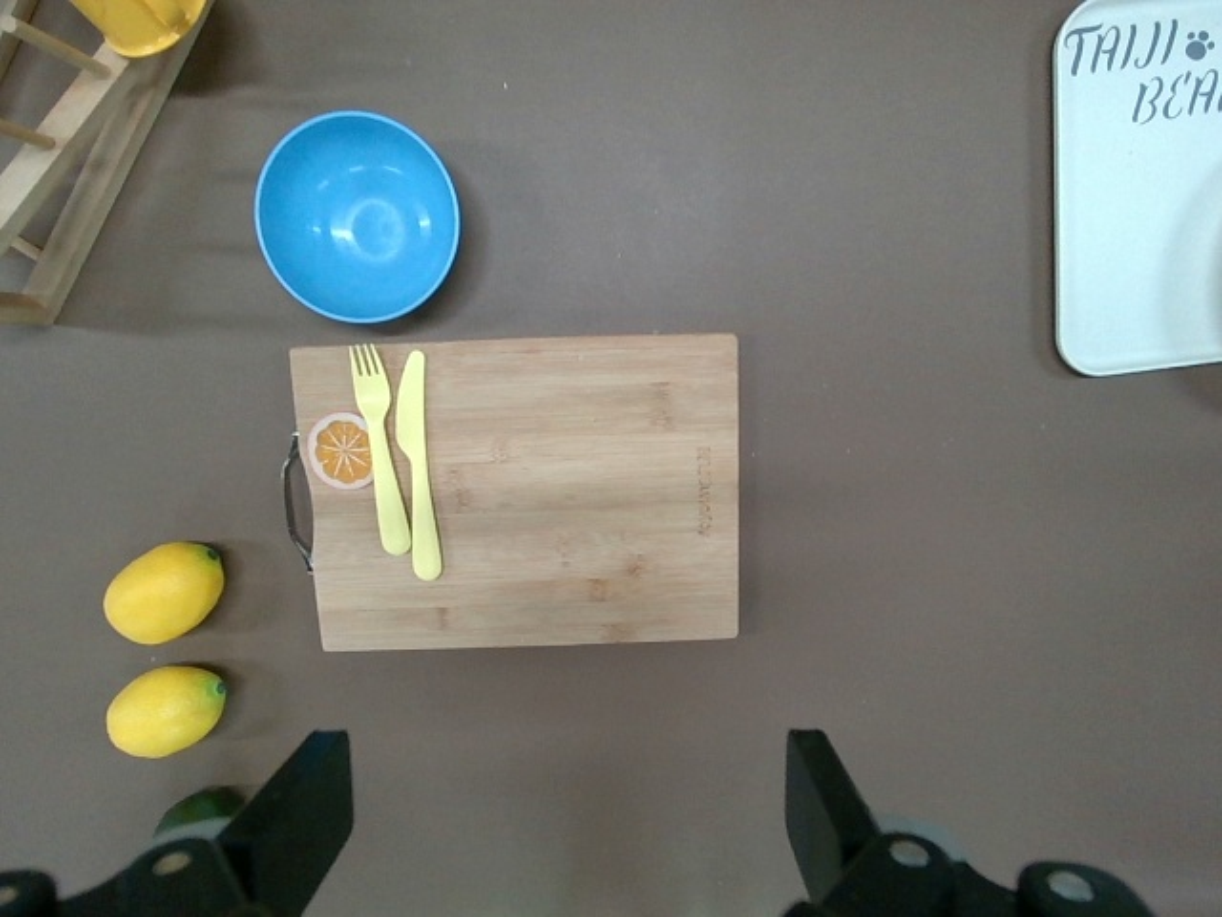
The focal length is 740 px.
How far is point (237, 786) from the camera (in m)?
0.612
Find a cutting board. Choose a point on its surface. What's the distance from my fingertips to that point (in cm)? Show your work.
Where the fingertips would meet: at (570, 746), depth ≈ 16.4 cm
Cutting board: at (583, 453), depth ≈ 55.4 cm
Ahead = object depth − fingertip depth = 55.4 − 16.4 = 39.0 cm
Right of the fingertips ≈ -1.5 cm
Down from the fingertips ≈ -7.2 cm
Distance = √(ahead² + right² + down²) = √(39.0² + (-1.5)² + (-7.2)²) = 39.7 cm
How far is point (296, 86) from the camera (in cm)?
51.8
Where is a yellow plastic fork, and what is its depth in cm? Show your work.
Position in the image: (371, 383)
Edge pixels: (364, 344), (401, 552)
Size in pixels = √((401 − 364)² + (552 − 344)²) = 211 px
Physical size ≈ 15.7 cm
Distance from the camera = focal length × physical size / size in pixels = 740 × 15.7 / 211 = 55.1 cm
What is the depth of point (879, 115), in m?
0.528
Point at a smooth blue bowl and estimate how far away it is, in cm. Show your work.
Position in the image: (354, 195)
Edge pixels: (357, 111), (357, 321)
Size in pixels = 321 − 111 = 210 px
Physical size ≈ 13.4 cm
Distance from the camera = focal length × physical size / size in pixels = 740 × 13.4 / 210 = 47.2 cm
